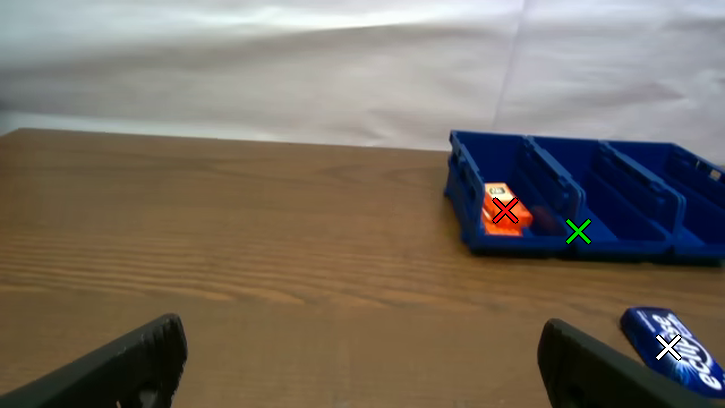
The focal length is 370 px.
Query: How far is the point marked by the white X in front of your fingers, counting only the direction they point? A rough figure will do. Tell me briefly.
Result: Approx. 140 mm.
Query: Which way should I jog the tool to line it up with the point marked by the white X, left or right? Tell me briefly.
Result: The answer is right.
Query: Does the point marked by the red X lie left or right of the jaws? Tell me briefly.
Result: I'm going with right.
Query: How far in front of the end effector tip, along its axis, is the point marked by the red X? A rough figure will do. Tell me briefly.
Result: It's 283 mm.
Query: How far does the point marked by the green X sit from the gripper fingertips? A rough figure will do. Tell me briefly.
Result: Distance is 342 mm.
